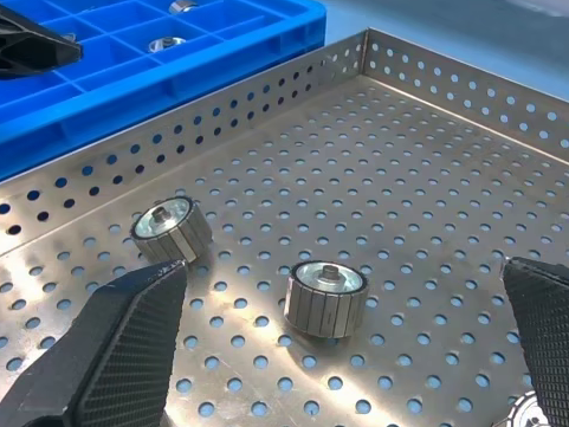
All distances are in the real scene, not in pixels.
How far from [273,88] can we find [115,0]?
215 mm

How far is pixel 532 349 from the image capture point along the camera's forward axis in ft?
0.293

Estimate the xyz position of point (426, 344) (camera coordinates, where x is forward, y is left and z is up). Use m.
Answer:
(0.227, -0.070, -0.064)

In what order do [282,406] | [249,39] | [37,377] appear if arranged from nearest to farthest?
[37,377], [282,406], [249,39]

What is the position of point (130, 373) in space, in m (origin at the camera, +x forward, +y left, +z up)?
(0.070, 0.023, -0.024)

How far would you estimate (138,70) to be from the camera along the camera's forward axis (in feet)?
1.169

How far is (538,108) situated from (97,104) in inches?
11.84

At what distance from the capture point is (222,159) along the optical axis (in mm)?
340

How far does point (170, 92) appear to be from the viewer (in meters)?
0.313

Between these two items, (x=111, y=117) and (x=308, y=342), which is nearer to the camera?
(x=308, y=342)

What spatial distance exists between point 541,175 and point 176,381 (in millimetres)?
282

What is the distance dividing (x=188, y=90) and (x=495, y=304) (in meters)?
0.233

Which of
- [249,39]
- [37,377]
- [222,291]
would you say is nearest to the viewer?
[37,377]

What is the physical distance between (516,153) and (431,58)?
10.2 cm

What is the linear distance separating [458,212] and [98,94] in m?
0.234

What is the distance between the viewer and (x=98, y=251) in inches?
10.63

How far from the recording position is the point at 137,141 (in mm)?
296

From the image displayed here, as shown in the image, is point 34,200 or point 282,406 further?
point 34,200

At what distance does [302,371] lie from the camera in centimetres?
21.5

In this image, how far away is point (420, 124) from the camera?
14.86 inches

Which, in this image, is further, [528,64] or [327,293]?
[528,64]

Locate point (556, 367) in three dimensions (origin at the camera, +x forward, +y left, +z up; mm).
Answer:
(80, -48, -27)

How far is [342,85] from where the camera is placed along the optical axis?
42.1 cm
